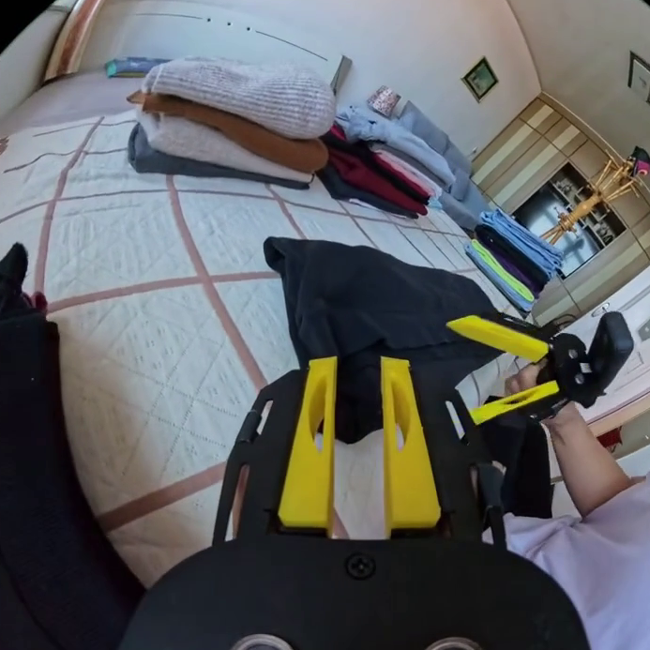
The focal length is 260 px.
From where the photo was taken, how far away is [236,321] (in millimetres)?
309

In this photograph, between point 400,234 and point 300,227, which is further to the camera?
point 400,234

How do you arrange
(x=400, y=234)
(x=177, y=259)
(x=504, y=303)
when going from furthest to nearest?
(x=504, y=303), (x=400, y=234), (x=177, y=259)

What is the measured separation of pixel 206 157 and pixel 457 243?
3.706 feet

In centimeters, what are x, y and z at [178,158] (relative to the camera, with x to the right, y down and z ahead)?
(-28.4, -32.7, 41.6)

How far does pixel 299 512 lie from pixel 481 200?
4.829 meters

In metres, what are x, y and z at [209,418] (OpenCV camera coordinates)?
(-0.109, 0.083, 0.222)

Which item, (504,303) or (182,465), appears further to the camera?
(504,303)

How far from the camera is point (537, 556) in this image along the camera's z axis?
0.638 ft

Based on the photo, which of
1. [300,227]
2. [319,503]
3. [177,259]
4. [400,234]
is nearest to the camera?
[319,503]

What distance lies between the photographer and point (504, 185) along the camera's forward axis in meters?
3.534

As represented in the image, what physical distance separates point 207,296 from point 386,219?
2.215 feet

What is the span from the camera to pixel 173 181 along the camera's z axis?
0.428 meters

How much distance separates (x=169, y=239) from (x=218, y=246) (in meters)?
0.074

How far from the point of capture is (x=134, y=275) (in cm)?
28.2

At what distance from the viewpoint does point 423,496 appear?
58 millimetres

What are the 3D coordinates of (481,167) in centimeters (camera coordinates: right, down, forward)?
(263.5, -289.6, 371.3)

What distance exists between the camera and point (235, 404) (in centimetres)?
24.2

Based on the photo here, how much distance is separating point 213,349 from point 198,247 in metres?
0.178

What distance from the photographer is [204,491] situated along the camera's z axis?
178 mm

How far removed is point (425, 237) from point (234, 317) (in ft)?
2.733

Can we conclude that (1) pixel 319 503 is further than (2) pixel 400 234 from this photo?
No

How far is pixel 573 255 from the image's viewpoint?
293.4 cm
